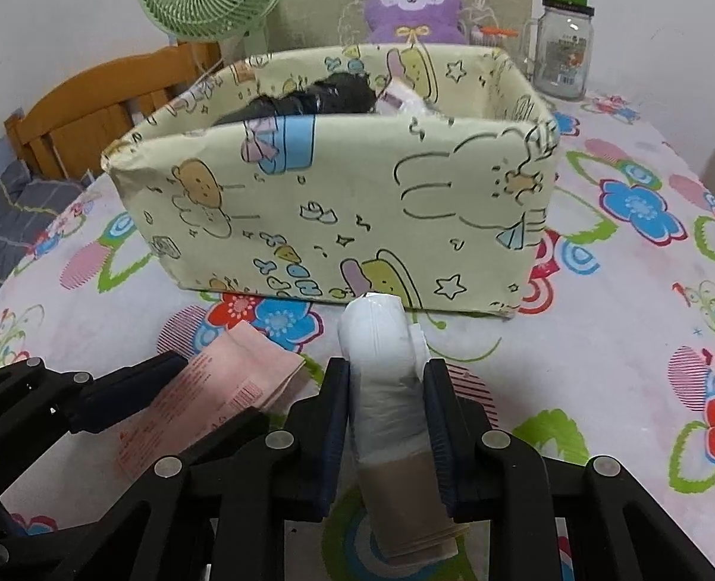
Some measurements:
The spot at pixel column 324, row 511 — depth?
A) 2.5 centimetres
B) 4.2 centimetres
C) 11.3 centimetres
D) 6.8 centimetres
D)

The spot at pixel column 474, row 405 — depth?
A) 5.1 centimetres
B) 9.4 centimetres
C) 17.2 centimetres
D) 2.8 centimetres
B)

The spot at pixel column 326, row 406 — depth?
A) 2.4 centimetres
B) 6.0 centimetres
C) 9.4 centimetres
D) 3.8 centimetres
C)

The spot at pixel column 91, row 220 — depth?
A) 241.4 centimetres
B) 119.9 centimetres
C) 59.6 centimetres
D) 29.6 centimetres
D)

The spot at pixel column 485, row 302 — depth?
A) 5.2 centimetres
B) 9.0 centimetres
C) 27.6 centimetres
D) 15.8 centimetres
D)

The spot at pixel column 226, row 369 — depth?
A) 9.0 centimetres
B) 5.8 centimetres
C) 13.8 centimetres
C)

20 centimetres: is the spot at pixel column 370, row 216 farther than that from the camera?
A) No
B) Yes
A)

